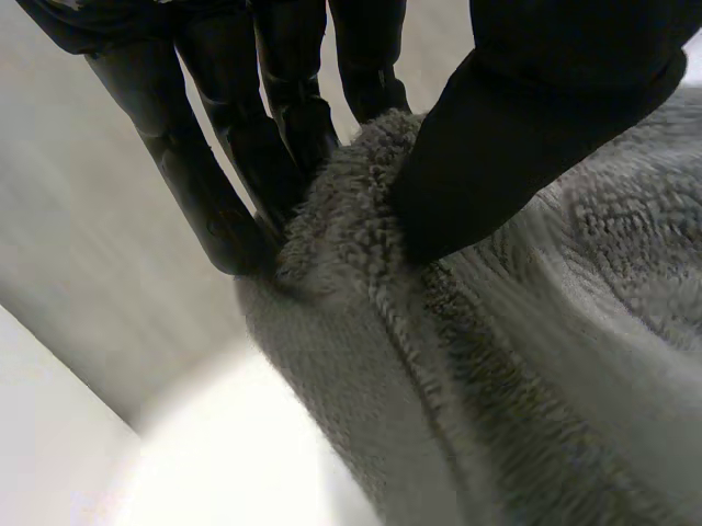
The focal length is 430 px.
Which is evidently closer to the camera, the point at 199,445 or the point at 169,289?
the point at 199,445

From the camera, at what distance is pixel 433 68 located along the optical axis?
1.848 ft

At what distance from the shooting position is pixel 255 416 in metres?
0.382

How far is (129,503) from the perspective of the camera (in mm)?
379

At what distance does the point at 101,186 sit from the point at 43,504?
1.073 ft

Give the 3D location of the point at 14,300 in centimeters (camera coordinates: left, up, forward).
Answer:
(39.8, -4.0, 50.3)

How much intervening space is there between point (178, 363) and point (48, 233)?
0.220m

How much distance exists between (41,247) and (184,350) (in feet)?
0.682

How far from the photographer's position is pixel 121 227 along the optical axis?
514mm

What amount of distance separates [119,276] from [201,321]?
0.375 ft

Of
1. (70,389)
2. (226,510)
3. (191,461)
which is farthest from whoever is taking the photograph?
(70,389)

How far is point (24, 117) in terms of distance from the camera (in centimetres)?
46.2

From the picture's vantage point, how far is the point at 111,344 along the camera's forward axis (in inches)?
21.49

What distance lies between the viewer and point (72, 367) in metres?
0.537

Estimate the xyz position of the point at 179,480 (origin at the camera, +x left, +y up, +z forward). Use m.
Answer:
(0.148, -0.183, 0.365)

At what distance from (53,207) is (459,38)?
21.30 inches

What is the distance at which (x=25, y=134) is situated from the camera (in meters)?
0.466

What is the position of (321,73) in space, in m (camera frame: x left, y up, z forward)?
(0.037, 0.238, 0.529)

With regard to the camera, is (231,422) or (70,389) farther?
(70,389)

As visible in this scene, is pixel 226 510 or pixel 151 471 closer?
pixel 226 510

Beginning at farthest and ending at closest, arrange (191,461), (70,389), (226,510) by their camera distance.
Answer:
1. (70,389)
2. (191,461)
3. (226,510)

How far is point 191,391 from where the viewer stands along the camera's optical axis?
50.7 centimetres

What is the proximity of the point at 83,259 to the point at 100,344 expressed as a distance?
11.2 cm
